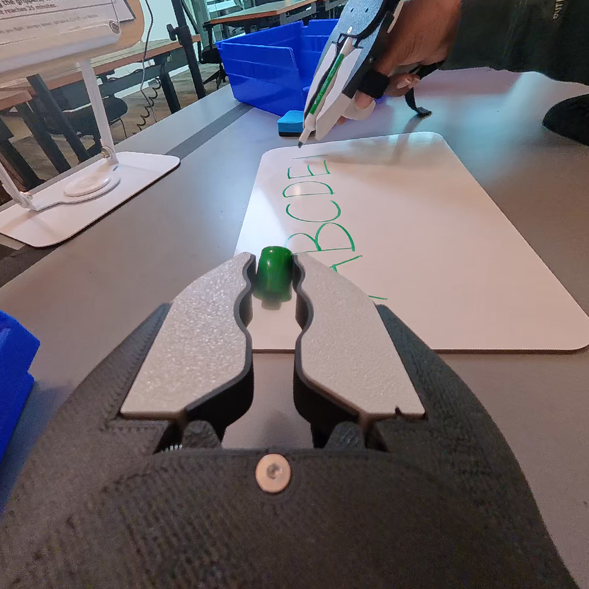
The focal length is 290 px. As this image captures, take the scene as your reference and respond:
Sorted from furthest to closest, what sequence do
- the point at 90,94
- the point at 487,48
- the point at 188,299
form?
the point at 90,94, the point at 487,48, the point at 188,299

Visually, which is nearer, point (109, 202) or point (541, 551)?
point (541, 551)

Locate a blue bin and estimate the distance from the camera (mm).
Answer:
[266,62], 438 mm

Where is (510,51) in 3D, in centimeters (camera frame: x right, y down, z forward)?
(21.7, -24.9, 29.3)

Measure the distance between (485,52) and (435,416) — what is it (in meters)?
0.40

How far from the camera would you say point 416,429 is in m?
0.07

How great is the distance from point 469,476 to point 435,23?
1.286 feet

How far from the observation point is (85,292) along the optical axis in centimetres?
24.3

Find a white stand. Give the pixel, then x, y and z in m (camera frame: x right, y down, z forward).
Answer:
[80,192], at (-0.283, -0.135, 0.352)

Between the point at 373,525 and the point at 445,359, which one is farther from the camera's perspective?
the point at 445,359

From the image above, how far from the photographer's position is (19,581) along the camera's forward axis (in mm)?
39

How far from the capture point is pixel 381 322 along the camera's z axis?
0.299 feet

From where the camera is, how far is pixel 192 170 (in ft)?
1.26

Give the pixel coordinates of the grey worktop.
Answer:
(154, 248)

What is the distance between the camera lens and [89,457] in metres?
0.06

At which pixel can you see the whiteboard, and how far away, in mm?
(452, 248), 233 mm

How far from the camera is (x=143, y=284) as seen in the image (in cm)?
24.3

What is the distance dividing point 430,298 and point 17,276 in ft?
1.23

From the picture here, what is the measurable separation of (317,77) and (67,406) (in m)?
0.40

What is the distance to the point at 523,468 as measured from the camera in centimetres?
14.1

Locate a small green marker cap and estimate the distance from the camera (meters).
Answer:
(273,274), 0.129 meters

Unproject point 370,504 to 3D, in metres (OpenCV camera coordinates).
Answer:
(0.012, 0.033, 0.050)
